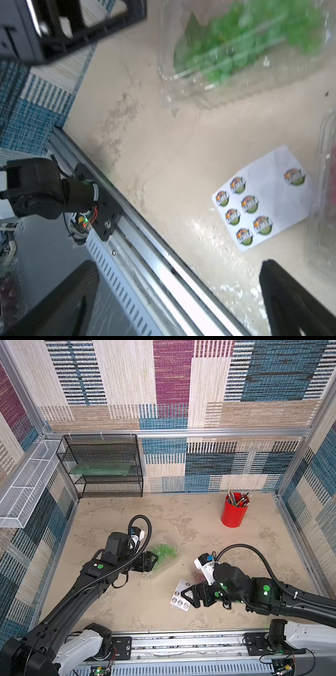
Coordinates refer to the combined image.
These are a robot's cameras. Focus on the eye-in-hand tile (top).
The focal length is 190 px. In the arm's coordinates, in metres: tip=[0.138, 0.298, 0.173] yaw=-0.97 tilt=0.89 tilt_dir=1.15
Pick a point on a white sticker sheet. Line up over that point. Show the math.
White sticker sheet: at (263, 197)
Spot straight below the gripper: (254, 244)
Offset right in the image ≈ 0.015 m
Offset up in the image ≈ 0.050 m
Image right, in the arm's axes = (cos(yaw), sin(yaw)) = (cos(-0.97), sin(-0.97)) = (0.565, -0.825)
Image up, in the arm's axes = (-sin(yaw), cos(yaw)) = (0.825, 0.565)
Move = offset right * image right + offset up * image up = 0.015 * (0.565, -0.825) + 0.050 * (0.825, 0.565) = (0.050, 0.016) m
Goal = tip + move = (0.138, 0.298) + (0.050, 0.016) = (0.188, 0.314) m
Distance to move = sqrt(0.050^2 + 0.016^2) = 0.052 m
Already lined up (within 0.02 m)? 0.052 >= 0.02, so no
